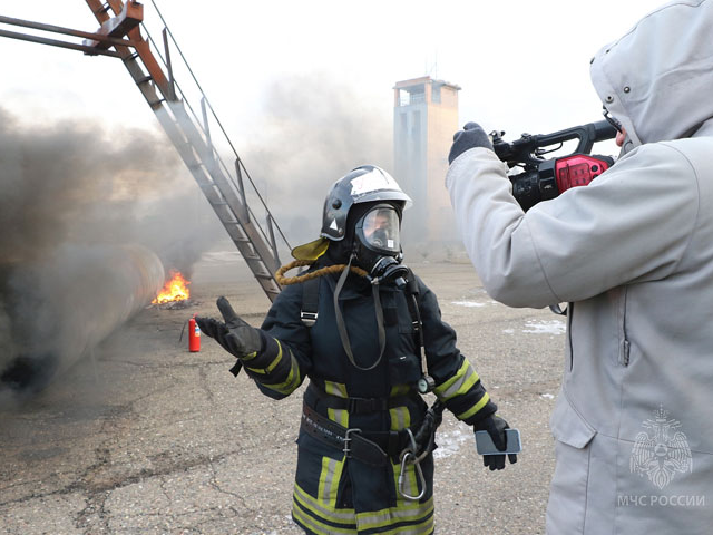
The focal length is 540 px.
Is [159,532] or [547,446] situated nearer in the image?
[159,532]

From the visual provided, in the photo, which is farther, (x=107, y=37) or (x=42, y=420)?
(x=107, y=37)

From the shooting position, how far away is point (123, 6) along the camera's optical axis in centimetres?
699

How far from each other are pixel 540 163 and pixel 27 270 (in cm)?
530

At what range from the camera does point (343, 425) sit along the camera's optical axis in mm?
2240

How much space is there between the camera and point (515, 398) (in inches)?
219

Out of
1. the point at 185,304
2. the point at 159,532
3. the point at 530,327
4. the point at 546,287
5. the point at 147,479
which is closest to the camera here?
the point at 546,287

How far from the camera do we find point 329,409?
2288 millimetres

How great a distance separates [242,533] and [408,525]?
138 centimetres

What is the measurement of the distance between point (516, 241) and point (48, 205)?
6398mm

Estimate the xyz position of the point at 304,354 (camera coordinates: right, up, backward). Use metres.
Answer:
(-0.22, -0.38, -2.33)

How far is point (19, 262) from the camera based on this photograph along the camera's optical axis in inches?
216

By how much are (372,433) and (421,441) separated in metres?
0.23

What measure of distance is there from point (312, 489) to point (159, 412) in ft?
11.6

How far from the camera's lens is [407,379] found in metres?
2.32

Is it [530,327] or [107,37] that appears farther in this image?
[530,327]

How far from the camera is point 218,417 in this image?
5050 mm

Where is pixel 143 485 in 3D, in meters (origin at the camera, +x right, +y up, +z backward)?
(-1.49, -1.52, -3.75)

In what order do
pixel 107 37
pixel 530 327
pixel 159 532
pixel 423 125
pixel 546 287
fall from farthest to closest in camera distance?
pixel 423 125 → pixel 530 327 → pixel 107 37 → pixel 159 532 → pixel 546 287

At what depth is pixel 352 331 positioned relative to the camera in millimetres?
2299

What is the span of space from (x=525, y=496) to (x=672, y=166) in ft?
10.3

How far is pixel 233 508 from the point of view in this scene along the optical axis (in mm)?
3421

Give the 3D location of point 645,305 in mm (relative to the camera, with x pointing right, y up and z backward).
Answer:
(603, -80, -1127)
